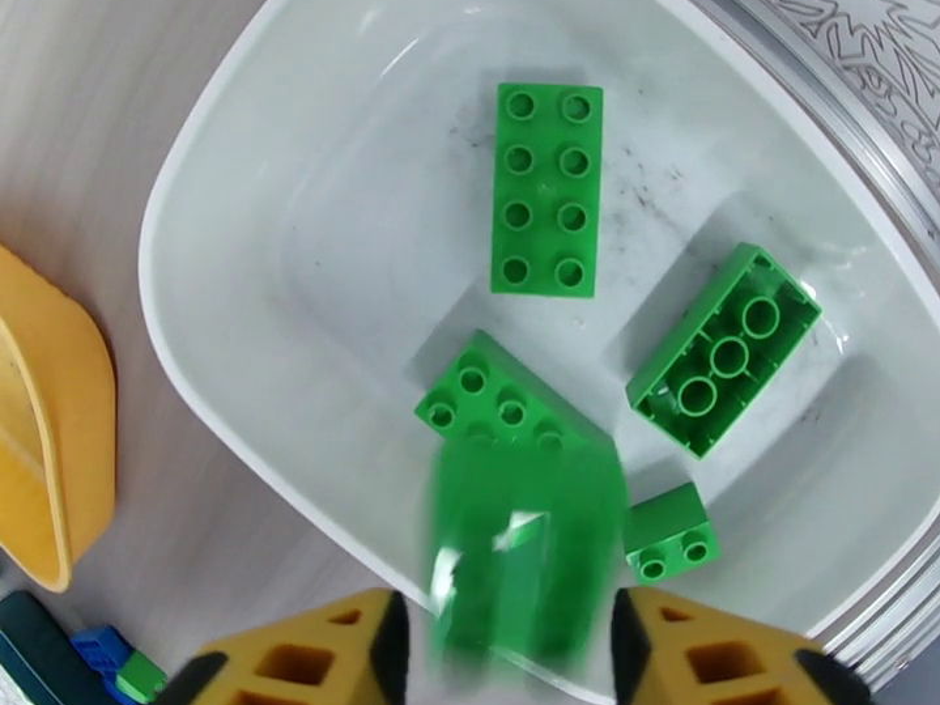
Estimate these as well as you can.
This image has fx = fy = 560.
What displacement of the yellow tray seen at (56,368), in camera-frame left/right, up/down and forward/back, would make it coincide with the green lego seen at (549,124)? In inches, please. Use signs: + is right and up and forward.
+7.9, +2.8, -0.7

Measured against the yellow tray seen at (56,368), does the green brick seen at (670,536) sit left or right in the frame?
right

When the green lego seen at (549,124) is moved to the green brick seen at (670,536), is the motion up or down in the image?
down

